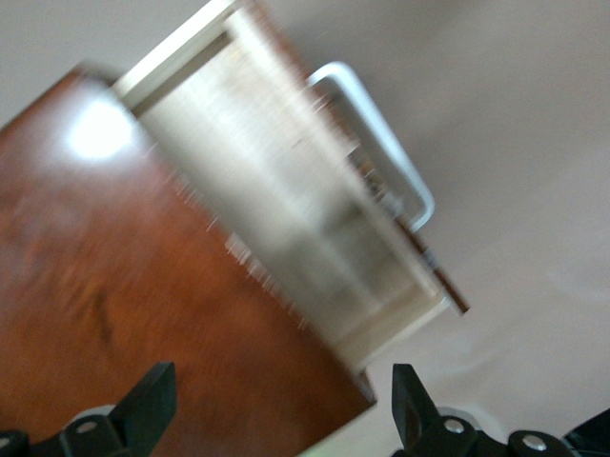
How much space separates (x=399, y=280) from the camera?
402mm

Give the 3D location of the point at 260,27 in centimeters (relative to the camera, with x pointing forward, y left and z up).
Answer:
(27.1, 3.5, 15.2)

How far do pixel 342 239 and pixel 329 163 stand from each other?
8.1 centimetres

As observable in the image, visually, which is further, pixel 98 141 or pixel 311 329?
pixel 311 329

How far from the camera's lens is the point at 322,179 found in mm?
361

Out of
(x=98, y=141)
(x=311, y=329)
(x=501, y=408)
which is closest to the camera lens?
(x=98, y=141)

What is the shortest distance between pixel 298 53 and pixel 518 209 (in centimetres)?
36.6

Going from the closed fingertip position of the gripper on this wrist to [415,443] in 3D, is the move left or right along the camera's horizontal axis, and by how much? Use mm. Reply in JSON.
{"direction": "right", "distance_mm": 42}

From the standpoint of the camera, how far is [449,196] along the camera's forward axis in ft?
1.640

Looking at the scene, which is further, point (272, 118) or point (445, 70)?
point (445, 70)

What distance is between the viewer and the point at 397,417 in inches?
5.46

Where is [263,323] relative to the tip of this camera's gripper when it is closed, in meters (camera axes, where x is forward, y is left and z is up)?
(0.129, 0.025, -0.010)

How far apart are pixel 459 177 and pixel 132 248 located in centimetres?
41.1

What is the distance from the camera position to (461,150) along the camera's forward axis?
482 mm

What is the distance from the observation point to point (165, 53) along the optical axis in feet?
0.837

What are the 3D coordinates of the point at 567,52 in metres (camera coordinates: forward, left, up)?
(0.457, -0.324, 0.225)

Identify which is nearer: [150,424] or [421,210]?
[150,424]

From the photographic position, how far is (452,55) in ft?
1.453

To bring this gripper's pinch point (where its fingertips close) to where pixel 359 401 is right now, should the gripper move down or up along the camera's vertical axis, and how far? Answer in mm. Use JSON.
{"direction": "down", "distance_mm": 89}

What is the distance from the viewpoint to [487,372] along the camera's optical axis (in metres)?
0.603

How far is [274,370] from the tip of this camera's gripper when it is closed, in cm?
15.5

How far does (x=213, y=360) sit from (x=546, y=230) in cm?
49.6

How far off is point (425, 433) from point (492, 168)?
0.470 meters

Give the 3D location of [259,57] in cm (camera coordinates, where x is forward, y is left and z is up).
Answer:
(29.1, 3.8, 13.9)

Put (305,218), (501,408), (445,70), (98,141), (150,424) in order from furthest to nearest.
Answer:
(501,408), (445,70), (305,218), (98,141), (150,424)

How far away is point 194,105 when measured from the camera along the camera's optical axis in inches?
12.82

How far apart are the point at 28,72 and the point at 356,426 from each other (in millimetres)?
663
